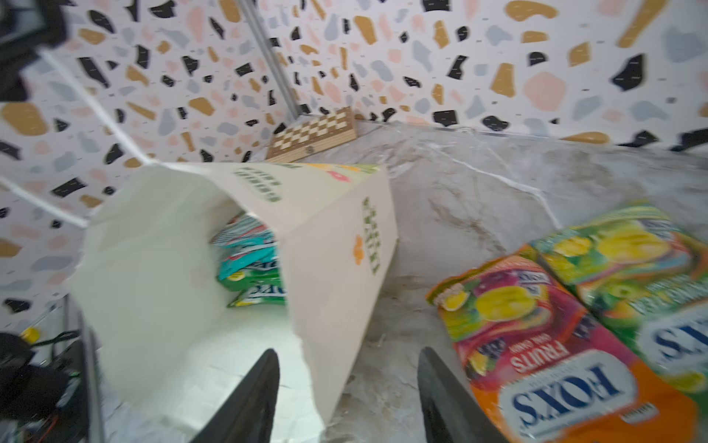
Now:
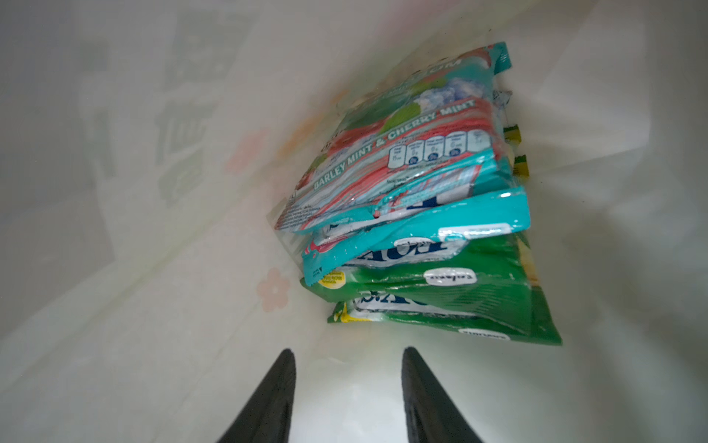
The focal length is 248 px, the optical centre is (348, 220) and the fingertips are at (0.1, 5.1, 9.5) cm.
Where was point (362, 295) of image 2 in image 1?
[252, 286]
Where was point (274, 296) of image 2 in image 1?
[197, 280]
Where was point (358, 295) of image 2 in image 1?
[250, 285]
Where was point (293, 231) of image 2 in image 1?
[220, 245]
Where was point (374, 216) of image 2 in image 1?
[264, 243]
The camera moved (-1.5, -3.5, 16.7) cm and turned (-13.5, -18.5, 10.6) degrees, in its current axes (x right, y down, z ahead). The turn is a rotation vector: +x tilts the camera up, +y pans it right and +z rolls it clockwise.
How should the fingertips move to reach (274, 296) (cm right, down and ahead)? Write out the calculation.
Same point in image 1: (197, 280)
Lens distortion: small
With the camera's turn undone = (197, 280) rotated by (13.5, 18.5, -10.6) degrees = (301, 233)
Parallax in y = 233 - 296 = -63 px
Pixels from centre = 233 - 220 = 13 px
Depth = (focal length · move down - pixels from centre · move ahead) / parallax = (248 · (-3.5) - 13 · 16.7) / (-63) = (-868 - 217.1) / (-63) = -1085.1 / (-63) = 17.2 cm
Right of the camera ≈ -5.1 cm
Down from the camera ≈ 4.9 cm
From the fingertips = (right, down, depth) - fingertips = (-5.1, 4.9, 17.2) - (0.1, 5.1, 9.5) = (-5.2, -0.2, 7.7) cm
Between the fingers? no
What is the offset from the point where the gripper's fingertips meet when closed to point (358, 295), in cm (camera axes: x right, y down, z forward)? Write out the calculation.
Same point in image 1: (250, 285)
Lens distortion: small
With the camera's turn undone = (250, 285) rotated by (13.5, 18.5, -10.6) degrees = (343, 231)
Parallax in y = 231 - 295 = -64 px
Pixels from centre = 231 - 220 = 11 px
Depth = (focal length · move down - pixels from centre · move ahead) / parallax = (248 · (-3.5) - 11 · 16.7) / (-64) = (-868 - 183.7) / (-64) = -1051.7 / (-64) = 16.4 cm
Right of the camera ≈ 0.7 cm
Down from the camera ≈ 4.6 cm
From the fingertips = (right, down, depth) - fingertips = (0.7, 4.6, 16.4) - (0.1, 5.1, 9.5) = (0.6, -0.5, 6.9) cm
Between the fingers? no
